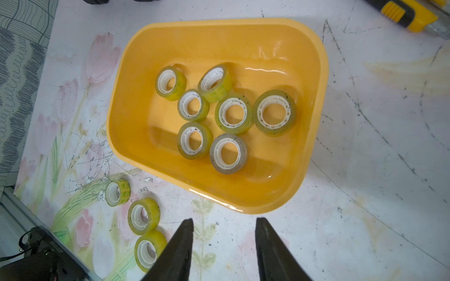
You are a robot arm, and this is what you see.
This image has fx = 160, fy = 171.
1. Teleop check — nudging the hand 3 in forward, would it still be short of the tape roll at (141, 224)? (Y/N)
Y
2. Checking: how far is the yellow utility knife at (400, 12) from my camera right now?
Depth: 5.9 in.
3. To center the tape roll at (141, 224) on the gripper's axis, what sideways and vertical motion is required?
It's 5.0 in to the left and 5.4 in down in the gripper's frame.
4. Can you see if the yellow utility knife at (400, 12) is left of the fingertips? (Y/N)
N
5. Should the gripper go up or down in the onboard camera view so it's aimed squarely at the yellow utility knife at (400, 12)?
Go up.
